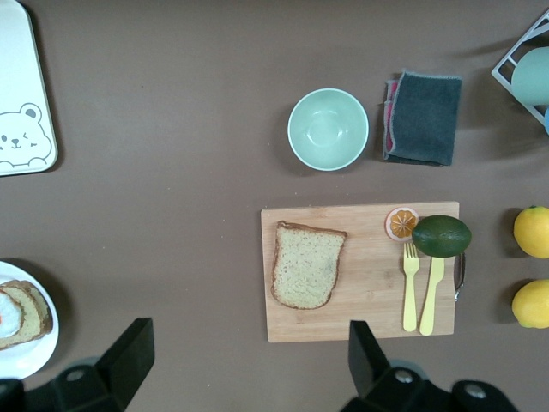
The breadth of the pale green bowl at (328, 119) is about twelve centimetres.
From the lens, the cutting board at (369, 291) is about fifty-seven centimetres away.
The dried orange slice at (403, 219) measures five centimetres across.
The pale green bowl at (328, 119) lies at a distance from the white plate at (21, 360) of about sixty-eight centimetres.
